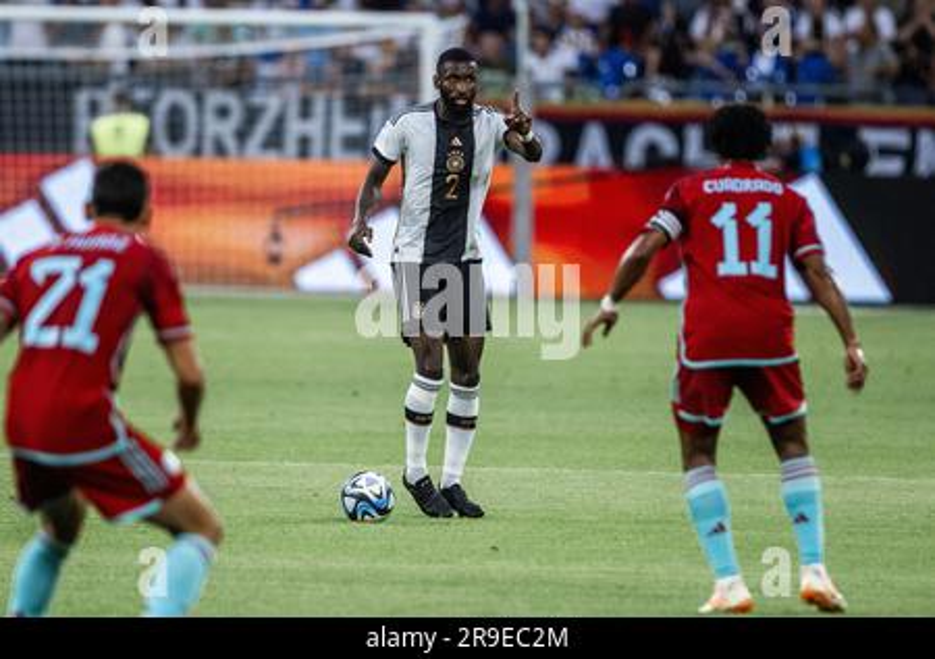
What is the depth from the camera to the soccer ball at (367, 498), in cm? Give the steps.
Edge pixels: (339, 495), (394, 495)
Real size across the view ≈ 29.2 cm
Apparent size = 394 − 339 = 55 px
Focal length ≈ 4200 px
Distance from the camera = focal length × real size ÷ apparent size = 4200 × 29.2 ÷ 55 = 2229.8 cm
